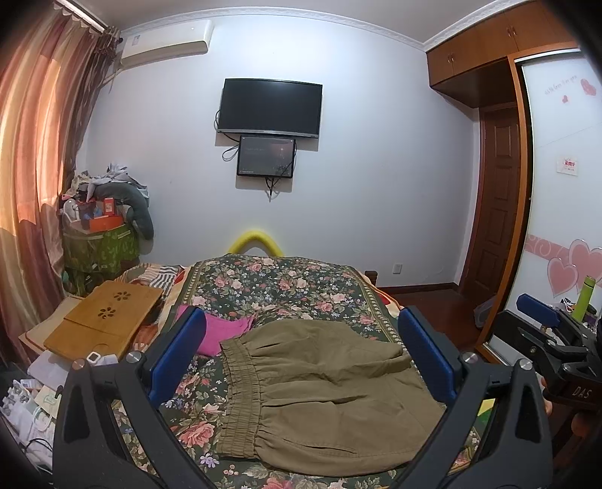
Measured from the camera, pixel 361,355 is 0.47 m away.
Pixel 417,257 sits 2.03 m from the camera.
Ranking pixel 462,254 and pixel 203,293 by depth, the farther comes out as pixel 462,254.
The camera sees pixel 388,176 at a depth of 1.77 m.
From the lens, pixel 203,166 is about 1.55 m away.
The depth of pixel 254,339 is 0.51 m.
